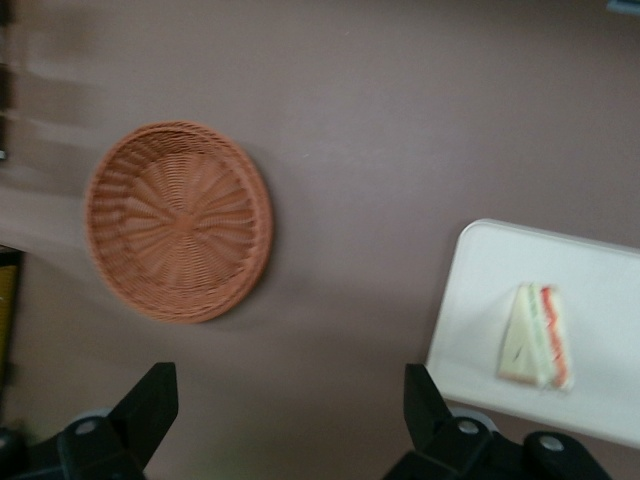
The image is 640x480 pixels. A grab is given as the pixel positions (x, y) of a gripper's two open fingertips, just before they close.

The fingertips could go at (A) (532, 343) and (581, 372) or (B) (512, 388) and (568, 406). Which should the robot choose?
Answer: A

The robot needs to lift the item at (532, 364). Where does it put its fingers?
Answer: [[523, 356], [573, 381]]

